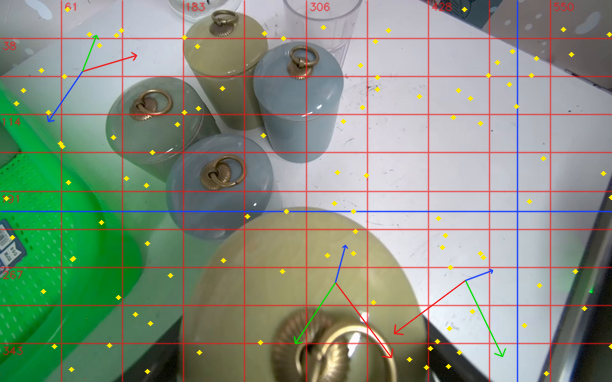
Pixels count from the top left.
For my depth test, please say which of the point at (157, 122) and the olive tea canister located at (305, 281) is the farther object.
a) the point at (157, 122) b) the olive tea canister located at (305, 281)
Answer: a
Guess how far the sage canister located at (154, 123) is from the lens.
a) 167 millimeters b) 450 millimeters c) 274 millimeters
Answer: a
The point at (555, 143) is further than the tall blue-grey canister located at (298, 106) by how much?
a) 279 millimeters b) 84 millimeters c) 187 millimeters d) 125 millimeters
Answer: b
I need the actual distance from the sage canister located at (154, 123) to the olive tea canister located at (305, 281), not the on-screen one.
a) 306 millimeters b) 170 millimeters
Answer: b
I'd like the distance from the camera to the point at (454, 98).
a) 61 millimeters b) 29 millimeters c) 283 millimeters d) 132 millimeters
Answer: c
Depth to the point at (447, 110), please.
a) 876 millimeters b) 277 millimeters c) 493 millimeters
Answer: b
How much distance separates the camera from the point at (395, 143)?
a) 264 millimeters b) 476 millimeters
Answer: a
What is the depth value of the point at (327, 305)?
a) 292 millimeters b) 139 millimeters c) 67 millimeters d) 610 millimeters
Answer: c
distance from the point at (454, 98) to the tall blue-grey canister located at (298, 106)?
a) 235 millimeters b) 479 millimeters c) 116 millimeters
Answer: a
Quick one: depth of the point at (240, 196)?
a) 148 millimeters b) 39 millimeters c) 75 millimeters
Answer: a
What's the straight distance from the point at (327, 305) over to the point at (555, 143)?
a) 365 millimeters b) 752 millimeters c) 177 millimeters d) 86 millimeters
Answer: a
